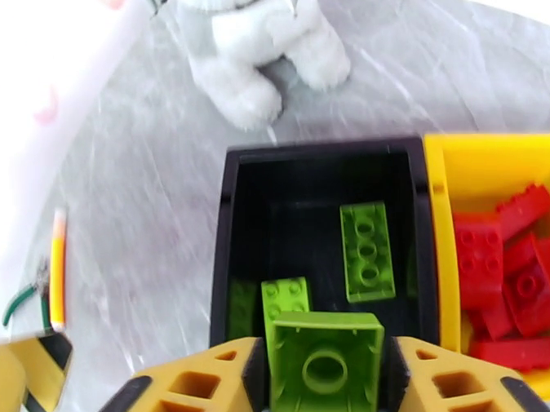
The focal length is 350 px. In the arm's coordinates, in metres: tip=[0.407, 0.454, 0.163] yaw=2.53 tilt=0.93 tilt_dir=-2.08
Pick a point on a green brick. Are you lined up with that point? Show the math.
Green brick: pixel (329, 352)
Going straight down, the gripper lands at: (330, 353)
Gap right in the image ~ 0.000 m
Gap up in the image ~ 0.000 m
Image right, in the arm's axes = (cos(yaw), sin(yaw)) = (cos(2.53), sin(2.53)) = (-0.819, 0.574)
Image up, in the arm's axes = (-sin(yaw), cos(yaw)) = (-0.574, -0.819)
Move = gap right * image right + gap up * image up = 0.000 * (-0.819, 0.574) + 0.000 * (-0.574, -0.819) = (0.000, 0.000) m
Target = tip + move = (0.407, 0.454) + (0.000, 0.000) = (0.407, 0.454) m
Length of the move = sqrt(0.000**2 + 0.000**2) = 0.000 m
Lined up (within 0.02 m)? 0.000 < 0.02, so yes
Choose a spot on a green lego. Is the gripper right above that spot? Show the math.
Green lego: pixel (365, 233)
Going straight down, the gripper lands at: (330, 353)
Gap right in the image ~ 0.010 m
Gap up in the image ~ 0.075 m
Image right, in the arm's axes = (cos(yaw), sin(yaw)) = (cos(2.53), sin(2.53)) = (-0.819, 0.574)
Image up, in the arm's axes = (-sin(yaw), cos(yaw)) = (-0.574, -0.819)
Move = gap right * image right + gap up * image up = 0.010 * (-0.819, 0.574) + 0.075 * (-0.574, -0.819) = (-0.051, -0.056) m
Target = tip + move = (0.407, 0.454) + (-0.051, -0.056) = (0.356, 0.398) m
Length of the move = sqrt((-0.051)**2 + (-0.056)**2) = 0.076 m
Lined up (within 0.02 m)? 0.076 >= 0.02, so no
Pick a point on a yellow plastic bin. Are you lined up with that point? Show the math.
Yellow plastic bin: pixel (476, 171)
Going straight down, the gripper lands at: (330, 353)
Gap right in the image ~ 0.087 m
Gap up in the image ~ 0.102 m
Image right, in the arm's axes = (cos(yaw), sin(yaw)) = (cos(2.53), sin(2.53)) = (-0.819, 0.574)
Image up, in the arm's axes = (-sin(yaw), cos(yaw)) = (-0.574, -0.819)
Move = gap right * image right + gap up * image up = 0.087 * (-0.819, 0.574) + 0.102 * (-0.574, -0.819) = (-0.130, -0.034) m
Target = tip + move = (0.407, 0.454) + (-0.130, -0.034) = (0.277, 0.420) m
Length of the move = sqrt((-0.130)**2 + (-0.034)**2) = 0.134 m
Lined up (within 0.02 m)? 0.134 >= 0.02, so no
